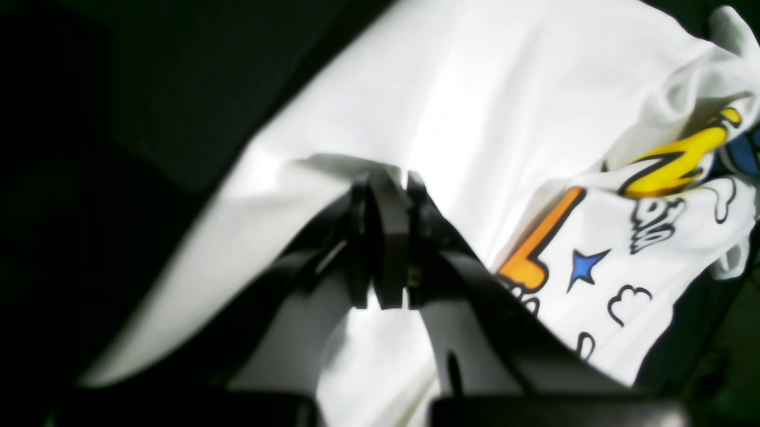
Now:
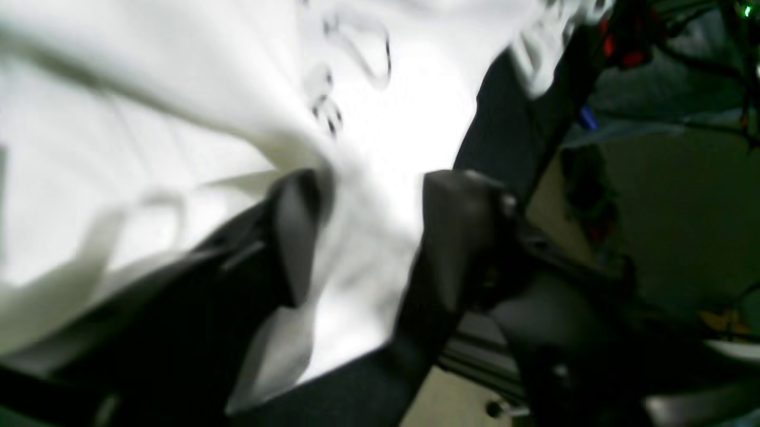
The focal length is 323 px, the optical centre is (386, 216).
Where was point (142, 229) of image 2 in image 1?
out of view
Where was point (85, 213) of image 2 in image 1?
out of view
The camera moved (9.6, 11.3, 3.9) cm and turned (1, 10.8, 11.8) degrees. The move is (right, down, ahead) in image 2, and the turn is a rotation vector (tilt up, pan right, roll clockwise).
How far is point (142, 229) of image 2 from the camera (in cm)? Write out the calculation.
In image 1: out of view, so can't triangulate
Depth ~ 10.6 cm
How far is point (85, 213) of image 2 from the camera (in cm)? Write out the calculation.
In image 1: out of view, so can't triangulate
Depth ~ 9.7 cm
